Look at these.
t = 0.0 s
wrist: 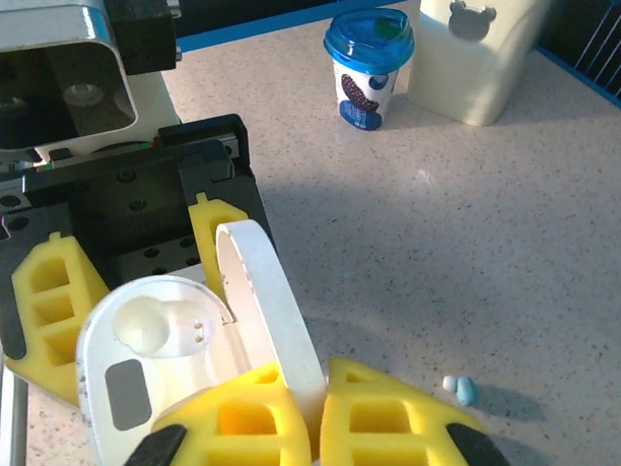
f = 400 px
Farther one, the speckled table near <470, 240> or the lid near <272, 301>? Farther: the speckled table
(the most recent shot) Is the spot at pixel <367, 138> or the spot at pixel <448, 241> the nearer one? The spot at pixel <448, 241> is closer.
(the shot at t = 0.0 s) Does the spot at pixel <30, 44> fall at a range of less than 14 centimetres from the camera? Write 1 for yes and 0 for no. 1
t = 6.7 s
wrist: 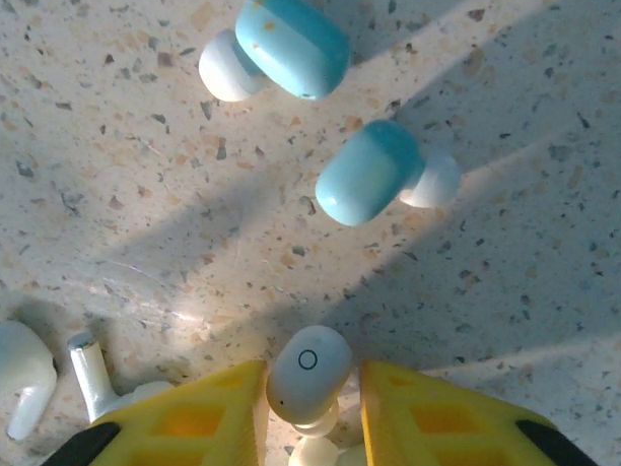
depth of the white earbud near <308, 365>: Looks like 8.5 centimetres.
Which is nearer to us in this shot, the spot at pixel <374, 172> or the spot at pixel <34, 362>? Closer: the spot at pixel <374, 172>
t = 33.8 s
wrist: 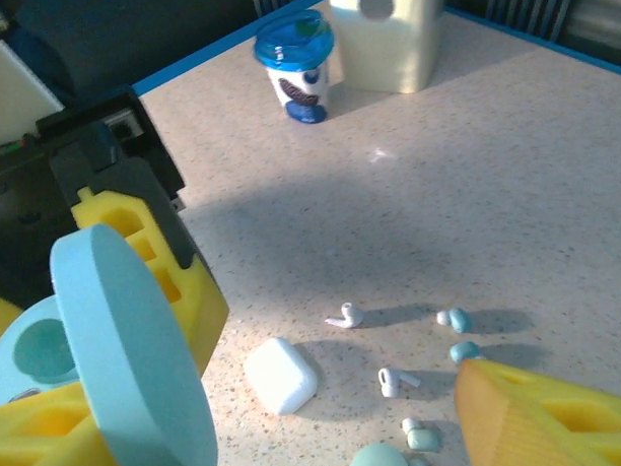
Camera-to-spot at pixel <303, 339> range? The depth is 35.0 centimetres.
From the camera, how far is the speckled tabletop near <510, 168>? Roughly 42.3 centimetres from the viewpoint.
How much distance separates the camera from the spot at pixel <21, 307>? I'd say 13.1 centimetres.
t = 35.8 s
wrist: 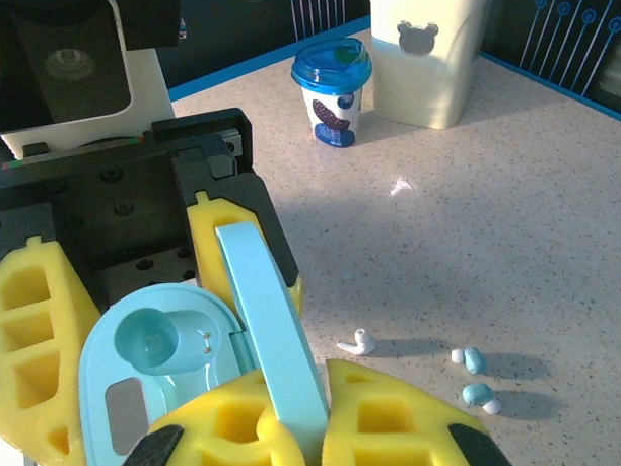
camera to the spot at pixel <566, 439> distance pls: The camera is 28.3 centimetres from the spot at pixel <566, 439>.
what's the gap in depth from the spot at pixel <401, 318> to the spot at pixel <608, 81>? Something like 17.4 centimetres.
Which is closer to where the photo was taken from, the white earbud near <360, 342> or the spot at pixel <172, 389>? The nearer one is the spot at pixel <172, 389>.
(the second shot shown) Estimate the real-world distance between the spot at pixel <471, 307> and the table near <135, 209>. Approximately 7.9 centimetres.
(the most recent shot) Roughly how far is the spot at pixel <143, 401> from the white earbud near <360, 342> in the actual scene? ~26.0 centimetres
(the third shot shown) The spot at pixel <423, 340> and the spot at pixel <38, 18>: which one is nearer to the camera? I'd say the spot at pixel <423, 340>.
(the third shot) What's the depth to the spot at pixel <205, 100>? Estimated at 60.3 centimetres.
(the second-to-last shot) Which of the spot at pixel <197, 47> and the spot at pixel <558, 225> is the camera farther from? The spot at pixel <197, 47> is the more distant one.
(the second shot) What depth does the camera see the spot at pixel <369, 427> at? It's about 8.4 centimetres away.
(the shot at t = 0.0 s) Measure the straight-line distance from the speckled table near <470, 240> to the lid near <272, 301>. That's roughly 34.8 centimetres.
